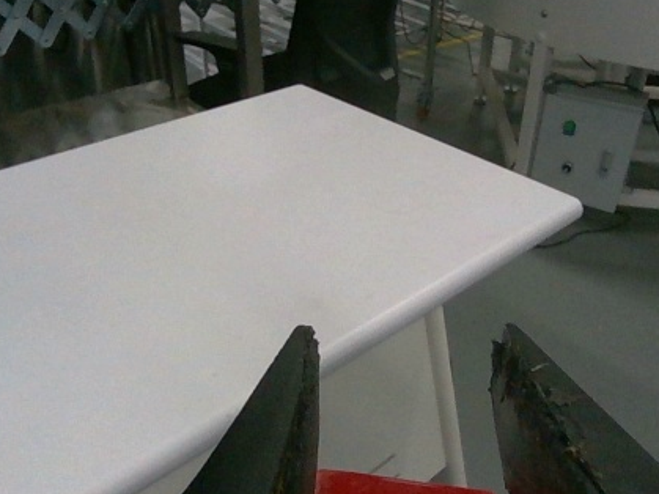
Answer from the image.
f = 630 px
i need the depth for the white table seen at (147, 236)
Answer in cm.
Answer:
roughly 61.9 cm
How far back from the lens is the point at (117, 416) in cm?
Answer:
roughly 42.9 cm
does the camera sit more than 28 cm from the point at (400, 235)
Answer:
yep
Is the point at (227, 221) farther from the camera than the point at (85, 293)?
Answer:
yep
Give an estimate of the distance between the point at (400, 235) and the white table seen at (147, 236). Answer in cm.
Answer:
roughly 24.6 cm
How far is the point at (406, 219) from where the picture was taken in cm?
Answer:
roughly 63.6 cm
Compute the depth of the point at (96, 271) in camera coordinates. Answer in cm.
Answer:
roughly 57.0 cm
